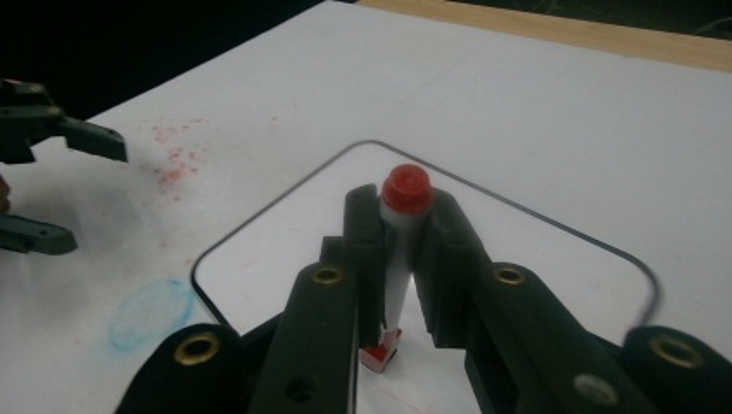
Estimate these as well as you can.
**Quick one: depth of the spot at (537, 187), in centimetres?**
22.9

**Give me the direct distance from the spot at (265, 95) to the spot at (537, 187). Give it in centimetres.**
26.7

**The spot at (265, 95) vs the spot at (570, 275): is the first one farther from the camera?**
Yes.

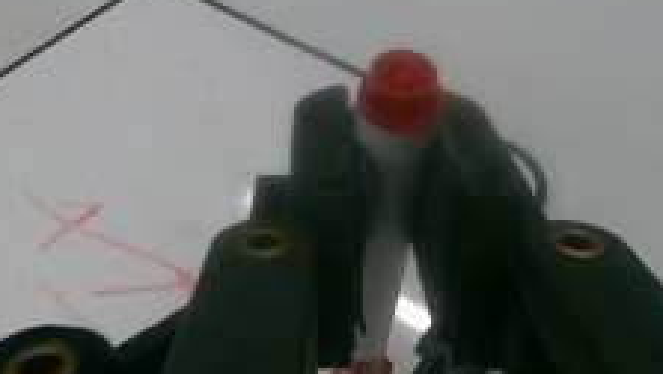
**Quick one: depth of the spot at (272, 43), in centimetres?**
26.3

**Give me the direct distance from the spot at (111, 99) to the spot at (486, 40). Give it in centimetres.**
15.2

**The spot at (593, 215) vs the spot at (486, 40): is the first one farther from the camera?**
No.

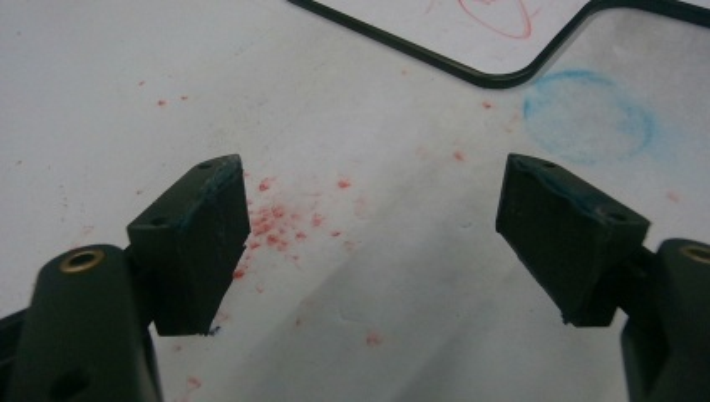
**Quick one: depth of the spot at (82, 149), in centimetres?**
17.3

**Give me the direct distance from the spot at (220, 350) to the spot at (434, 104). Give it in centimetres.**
12.4

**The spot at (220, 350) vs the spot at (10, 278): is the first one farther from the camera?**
No.

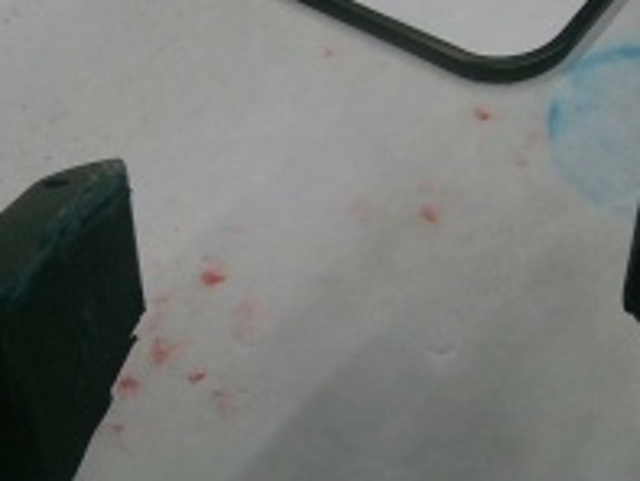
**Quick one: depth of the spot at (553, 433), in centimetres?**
11.7

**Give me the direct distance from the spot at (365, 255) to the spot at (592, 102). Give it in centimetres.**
6.2

